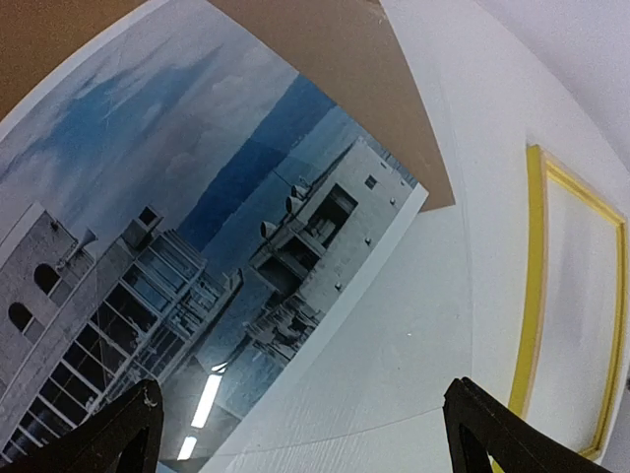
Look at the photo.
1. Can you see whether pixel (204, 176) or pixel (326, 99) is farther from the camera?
pixel (326, 99)
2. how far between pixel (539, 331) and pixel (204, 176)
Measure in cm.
about 36.7 cm
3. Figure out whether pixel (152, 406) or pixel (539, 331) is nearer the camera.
pixel (152, 406)
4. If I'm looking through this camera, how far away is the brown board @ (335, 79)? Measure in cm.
about 26.8 cm
